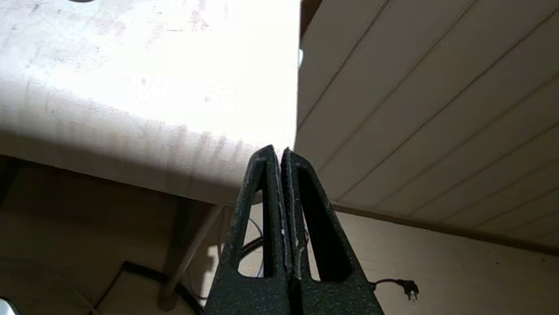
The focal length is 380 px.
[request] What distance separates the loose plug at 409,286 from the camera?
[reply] 1.170 meters
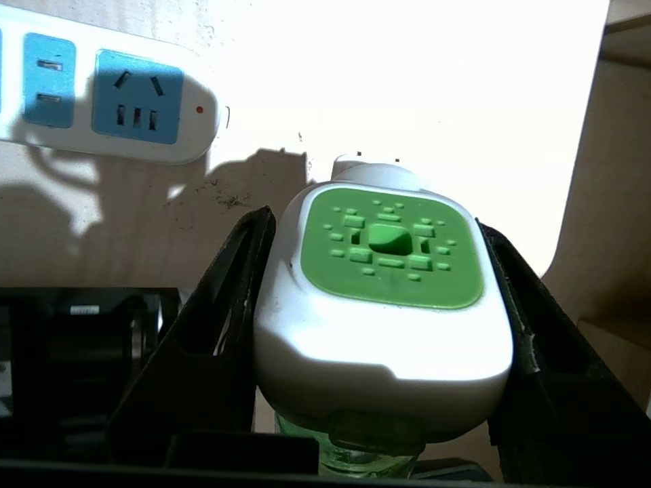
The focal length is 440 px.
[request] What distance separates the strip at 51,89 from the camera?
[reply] 0.191 meters
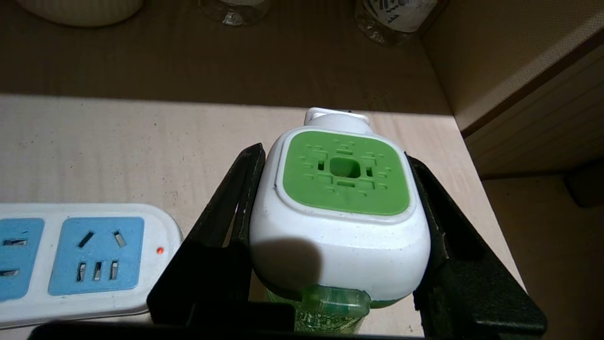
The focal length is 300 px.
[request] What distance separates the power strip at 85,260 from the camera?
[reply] 0.142 meters
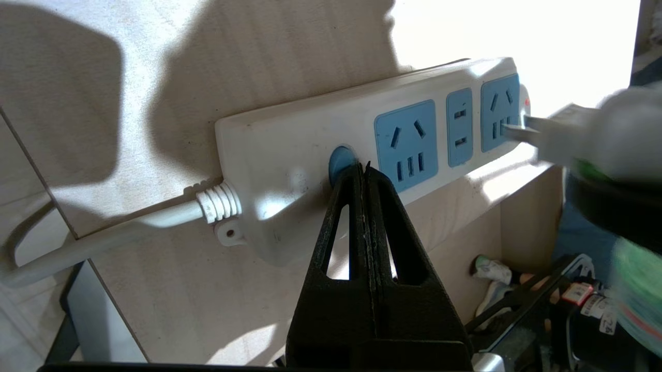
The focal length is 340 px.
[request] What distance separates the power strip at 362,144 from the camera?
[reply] 0.132 meters
